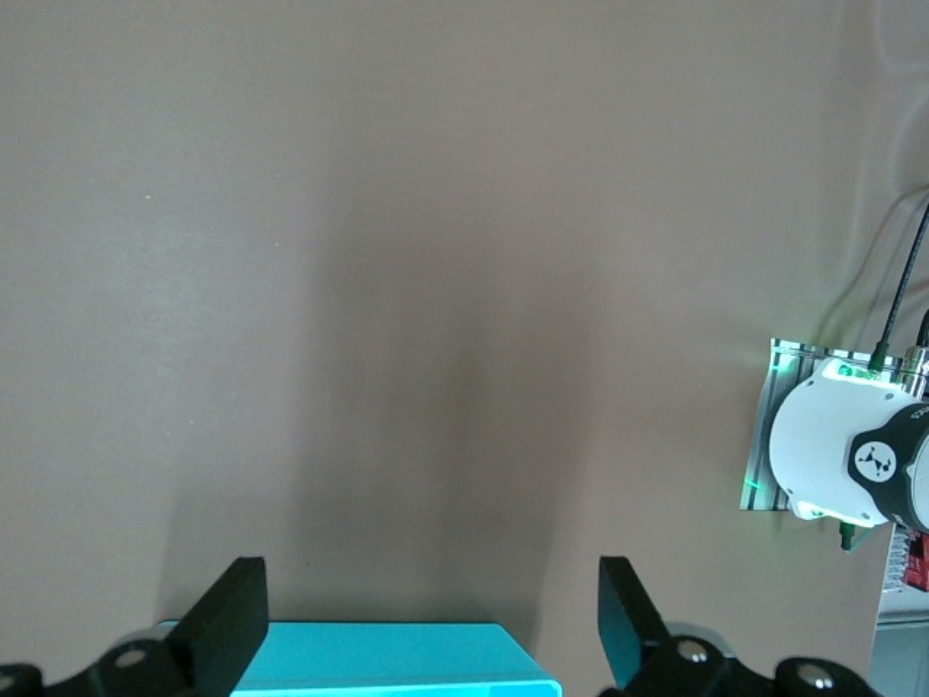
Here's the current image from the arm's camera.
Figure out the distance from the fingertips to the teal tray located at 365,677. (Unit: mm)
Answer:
Around 312 millimeters, I'd say.
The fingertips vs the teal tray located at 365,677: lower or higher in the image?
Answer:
The fingertips are higher in the image.
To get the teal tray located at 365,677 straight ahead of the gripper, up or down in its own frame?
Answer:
The gripper should go down.
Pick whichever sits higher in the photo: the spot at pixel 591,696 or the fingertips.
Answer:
The fingertips are higher in the photo.
